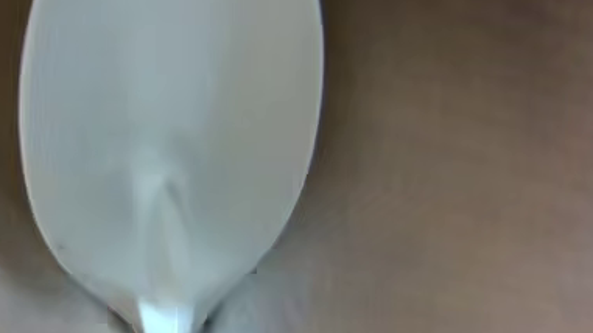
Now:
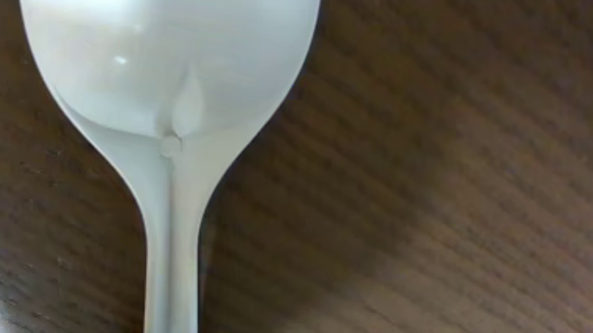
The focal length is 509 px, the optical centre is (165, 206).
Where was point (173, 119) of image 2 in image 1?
moved
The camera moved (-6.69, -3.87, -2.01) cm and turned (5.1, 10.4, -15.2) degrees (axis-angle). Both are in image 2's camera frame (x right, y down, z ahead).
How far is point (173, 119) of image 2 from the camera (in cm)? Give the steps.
Match in image 1: it moved, so can't triangulate
Depth by eye: about 7.3 cm
